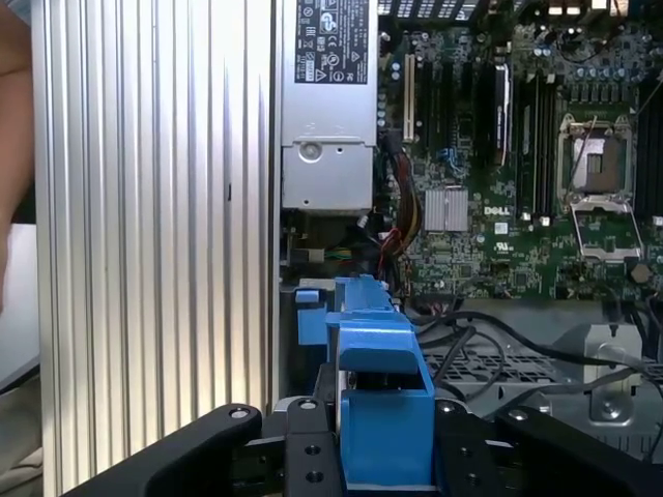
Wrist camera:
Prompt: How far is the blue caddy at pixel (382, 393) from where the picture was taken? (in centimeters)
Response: about 9.8 cm

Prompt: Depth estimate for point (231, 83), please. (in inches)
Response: about 17.4 in

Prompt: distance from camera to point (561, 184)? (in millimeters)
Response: about 427 mm

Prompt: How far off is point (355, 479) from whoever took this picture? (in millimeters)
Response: about 96 mm

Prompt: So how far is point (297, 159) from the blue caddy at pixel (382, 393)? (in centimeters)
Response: about 21.5 cm

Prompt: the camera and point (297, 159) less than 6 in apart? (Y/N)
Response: N

